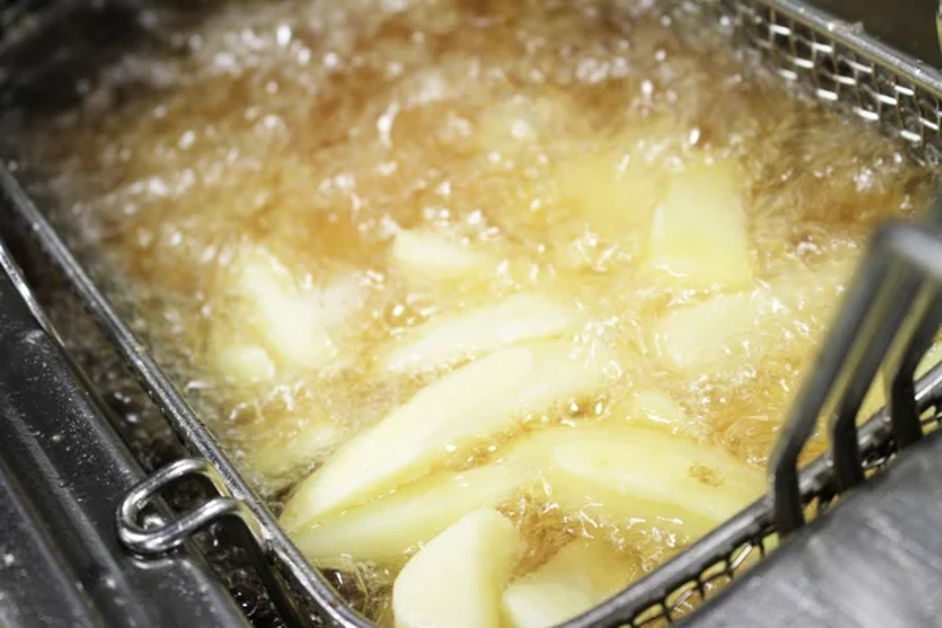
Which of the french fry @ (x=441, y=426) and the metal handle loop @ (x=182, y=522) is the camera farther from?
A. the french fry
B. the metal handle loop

A

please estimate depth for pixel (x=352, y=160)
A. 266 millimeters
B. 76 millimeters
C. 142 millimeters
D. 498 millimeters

D

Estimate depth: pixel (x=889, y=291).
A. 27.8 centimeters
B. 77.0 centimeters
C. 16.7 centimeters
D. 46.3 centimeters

A

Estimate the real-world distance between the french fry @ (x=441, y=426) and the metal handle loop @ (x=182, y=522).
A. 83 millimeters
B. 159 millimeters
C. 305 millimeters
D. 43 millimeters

A

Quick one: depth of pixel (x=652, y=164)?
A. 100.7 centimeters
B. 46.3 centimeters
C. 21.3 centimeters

B

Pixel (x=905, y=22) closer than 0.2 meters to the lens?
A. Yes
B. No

B

